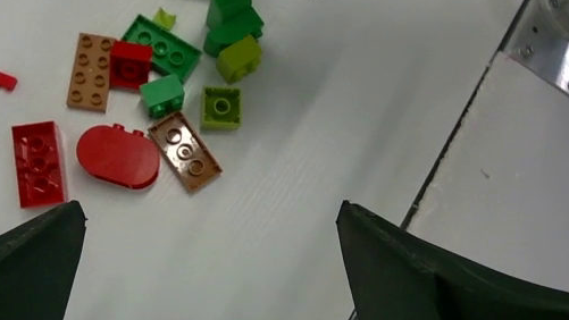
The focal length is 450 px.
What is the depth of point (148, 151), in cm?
34.0
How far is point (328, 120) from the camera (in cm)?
39.9
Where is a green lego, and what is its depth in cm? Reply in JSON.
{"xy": [175, 56], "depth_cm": 38.1}
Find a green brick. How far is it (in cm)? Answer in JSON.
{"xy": [162, 94], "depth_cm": 34.9}
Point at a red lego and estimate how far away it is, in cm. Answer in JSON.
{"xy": [39, 162], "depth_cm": 34.0}
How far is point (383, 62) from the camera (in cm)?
41.8
